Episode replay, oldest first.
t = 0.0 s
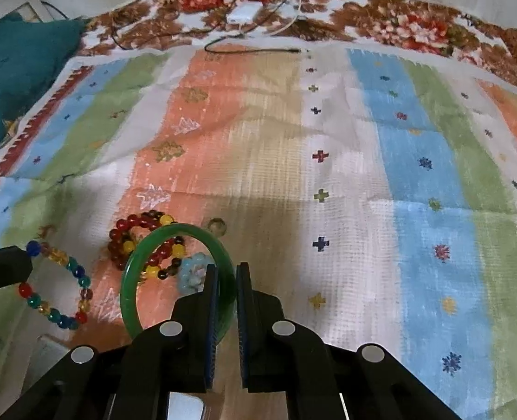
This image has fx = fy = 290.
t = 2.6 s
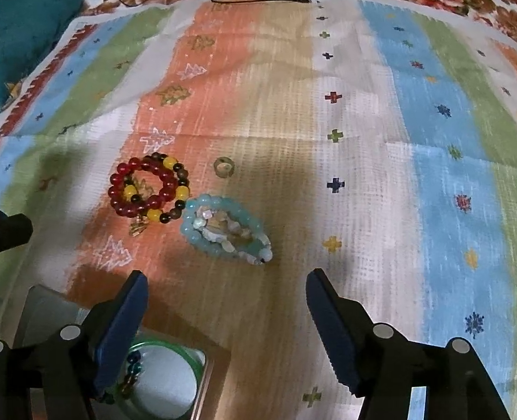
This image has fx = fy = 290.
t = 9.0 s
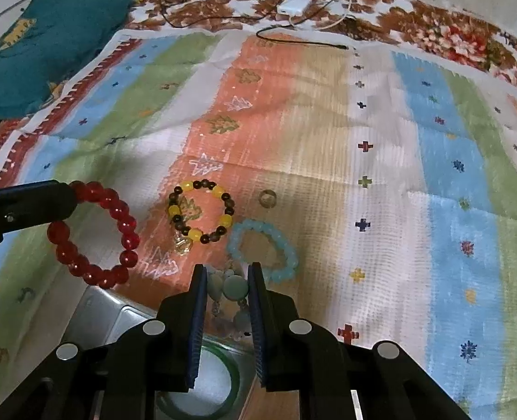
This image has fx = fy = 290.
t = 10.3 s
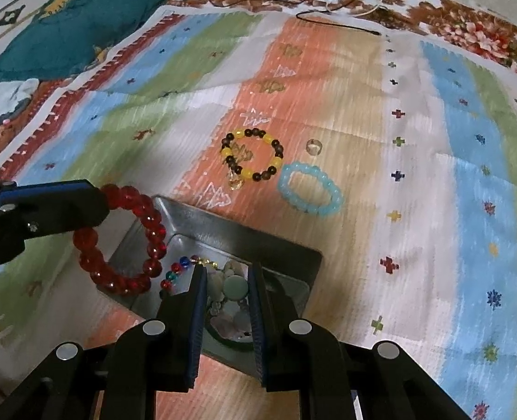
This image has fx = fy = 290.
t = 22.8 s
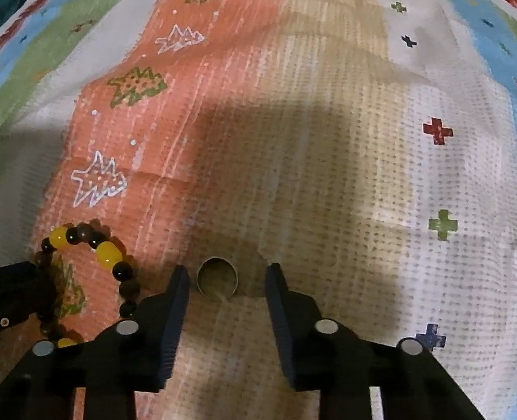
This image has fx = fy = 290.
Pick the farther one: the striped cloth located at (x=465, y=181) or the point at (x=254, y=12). point at (x=254, y=12)
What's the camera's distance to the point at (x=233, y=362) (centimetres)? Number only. 11.0
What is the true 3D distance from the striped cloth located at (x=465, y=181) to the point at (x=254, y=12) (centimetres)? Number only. 20.1
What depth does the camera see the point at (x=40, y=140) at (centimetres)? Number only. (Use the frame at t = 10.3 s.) 38.1
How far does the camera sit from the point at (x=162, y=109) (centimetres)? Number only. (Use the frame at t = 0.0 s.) 41.6
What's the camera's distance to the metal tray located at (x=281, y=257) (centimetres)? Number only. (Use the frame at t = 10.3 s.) 21.6
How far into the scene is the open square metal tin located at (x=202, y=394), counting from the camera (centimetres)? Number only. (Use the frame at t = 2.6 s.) 12.2
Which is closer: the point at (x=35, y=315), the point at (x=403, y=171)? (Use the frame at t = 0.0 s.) point at (x=35, y=315)
